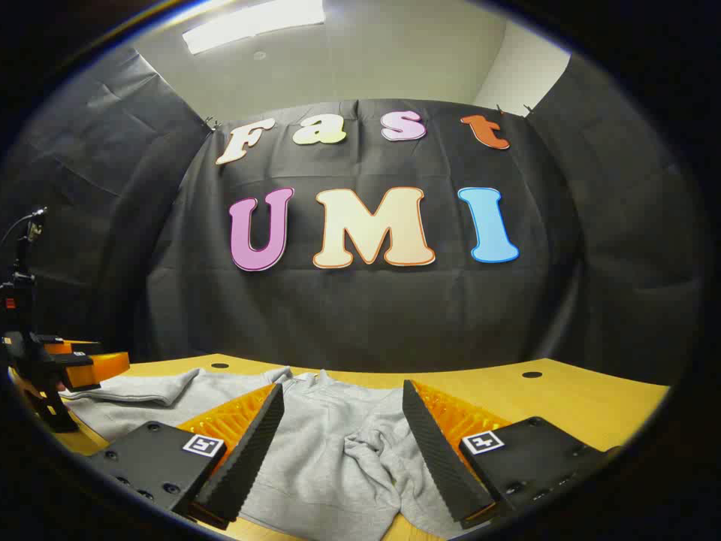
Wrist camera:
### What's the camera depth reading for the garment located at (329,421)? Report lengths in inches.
10.3

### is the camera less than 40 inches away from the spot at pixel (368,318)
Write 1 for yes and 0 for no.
1

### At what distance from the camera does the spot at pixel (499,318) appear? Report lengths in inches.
22.6

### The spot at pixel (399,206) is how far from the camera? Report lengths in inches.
27.4

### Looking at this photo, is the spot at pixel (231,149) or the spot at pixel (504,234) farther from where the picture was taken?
spot at pixel (231,149)

